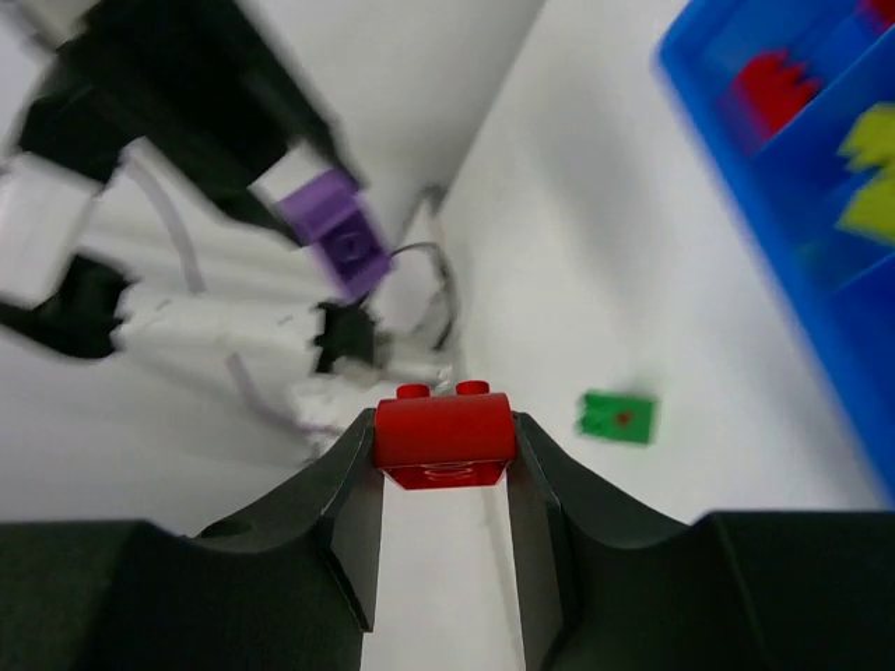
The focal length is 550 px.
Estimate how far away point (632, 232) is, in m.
0.42
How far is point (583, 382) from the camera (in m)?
0.44
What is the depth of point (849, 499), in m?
0.25
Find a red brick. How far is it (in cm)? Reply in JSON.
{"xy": [444, 428], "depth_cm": 12.3}
